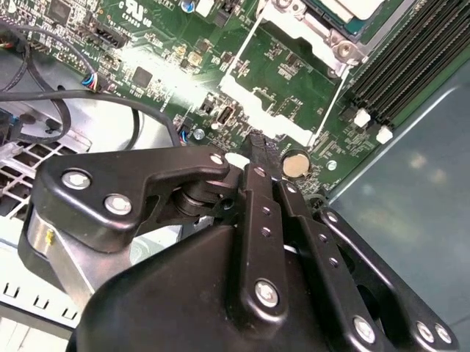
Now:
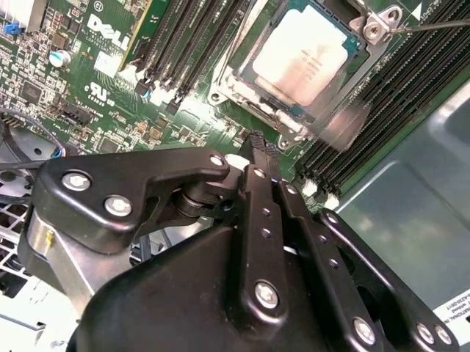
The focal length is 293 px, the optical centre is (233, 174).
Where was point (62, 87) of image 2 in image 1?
[94, 4]
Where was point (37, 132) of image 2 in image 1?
[64, 60]
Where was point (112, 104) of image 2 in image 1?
[149, 24]
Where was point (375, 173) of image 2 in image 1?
[431, 103]
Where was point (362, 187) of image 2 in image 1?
[415, 120]
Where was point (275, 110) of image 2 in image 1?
[328, 28]
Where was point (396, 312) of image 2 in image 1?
on the gripper
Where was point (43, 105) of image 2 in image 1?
[72, 27]
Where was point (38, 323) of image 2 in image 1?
hidden
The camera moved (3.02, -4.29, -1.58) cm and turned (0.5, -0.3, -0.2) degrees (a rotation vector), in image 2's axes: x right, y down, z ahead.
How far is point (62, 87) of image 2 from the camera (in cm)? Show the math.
Same point in image 1: (94, 4)
Lens distortion: small
Without the rotation = (94, 4) rotated by (-0.5, 0.3, 0.2) degrees = (97, 7)
Parallax in y = 7 - 87 = -80 px
Pixels from centre = 7 - 174 = -167 px
Depth = (focal length * move down - pixels from centre * move ahead) / parallax = (293 * (-4.29) - (-167) * (-1.58)) / (-80) = (-1256.97 - 263.86) / (-80) = -1520.83 / (-80) = 19.0 cm
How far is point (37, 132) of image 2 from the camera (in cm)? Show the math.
Same point in image 1: (64, 60)
Lens distortion: small
Without the rotation = (64, 60) rotated by (-0.5, 0.3, 0.2) degrees = (67, 63)
Parallax in y = 63 - 132 = -69 px
Pixels from centre = 63 - 174 = -111 px
Depth = (focal length * move down - pixels from centre * move ahead) / parallax = (293 * (-4.29) - (-111) * (-1.58)) / (-69) = (-1256.97 - 175.38) / (-69) = -1432.35 / (-69) = 20.8 cm
